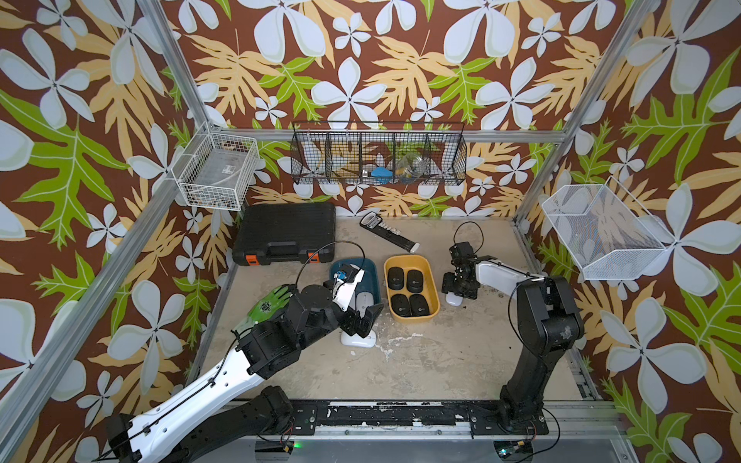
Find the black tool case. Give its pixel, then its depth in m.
(267, 232), 1.080 m
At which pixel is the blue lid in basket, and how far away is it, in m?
(382, 175), 0.956 m
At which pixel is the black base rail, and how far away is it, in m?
(473, 417), 0.754 m
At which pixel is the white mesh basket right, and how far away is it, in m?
(602, 226), 0.822 m
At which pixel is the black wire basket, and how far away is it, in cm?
(328, 152), 97.8 cm
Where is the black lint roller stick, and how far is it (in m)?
(371, 220), 1.209 m
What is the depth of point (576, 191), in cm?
92.7
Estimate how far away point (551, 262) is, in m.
1.058
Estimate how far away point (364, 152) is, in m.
0.984
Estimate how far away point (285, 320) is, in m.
0.502
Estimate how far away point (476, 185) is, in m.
1.128
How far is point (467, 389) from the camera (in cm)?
80.8
